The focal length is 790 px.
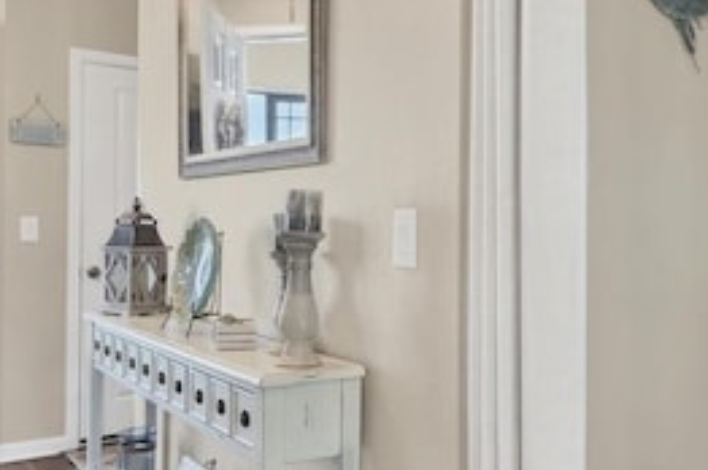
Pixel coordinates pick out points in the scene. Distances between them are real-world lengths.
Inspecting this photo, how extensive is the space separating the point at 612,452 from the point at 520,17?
3.34 ft

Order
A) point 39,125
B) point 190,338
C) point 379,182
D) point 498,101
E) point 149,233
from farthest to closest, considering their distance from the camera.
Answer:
1. point 39,125
2. point 149,233
3. point 190,338
4. point 379,182
5. point 498,101

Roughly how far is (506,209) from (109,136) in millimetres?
3411

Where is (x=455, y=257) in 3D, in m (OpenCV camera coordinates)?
(0.20, 0.05, 1.54)

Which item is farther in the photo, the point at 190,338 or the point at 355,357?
the point at 190,338

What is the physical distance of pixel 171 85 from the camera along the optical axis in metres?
3.08

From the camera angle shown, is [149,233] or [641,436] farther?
[149,233]

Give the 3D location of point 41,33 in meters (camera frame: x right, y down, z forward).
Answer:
(-1.58, -1.03, 4.22)

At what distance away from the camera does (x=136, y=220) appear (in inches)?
108

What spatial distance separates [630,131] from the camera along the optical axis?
1819 mm

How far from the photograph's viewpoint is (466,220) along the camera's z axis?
60.2 inches

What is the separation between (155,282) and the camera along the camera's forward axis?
2.73m

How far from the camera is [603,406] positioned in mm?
1789

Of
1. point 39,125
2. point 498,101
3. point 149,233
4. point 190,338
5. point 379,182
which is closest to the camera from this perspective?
point 498,101

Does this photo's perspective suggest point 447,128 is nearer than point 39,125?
Yes

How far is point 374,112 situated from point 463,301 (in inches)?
20.7

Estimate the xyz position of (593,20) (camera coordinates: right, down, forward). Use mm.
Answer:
(542, -483, 1751)

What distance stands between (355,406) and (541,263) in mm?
607

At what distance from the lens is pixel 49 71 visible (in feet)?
13.9

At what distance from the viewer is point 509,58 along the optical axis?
1.45 metres

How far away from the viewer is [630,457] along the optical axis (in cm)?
183

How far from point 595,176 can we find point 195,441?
1.70m

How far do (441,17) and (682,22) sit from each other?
0.72 m
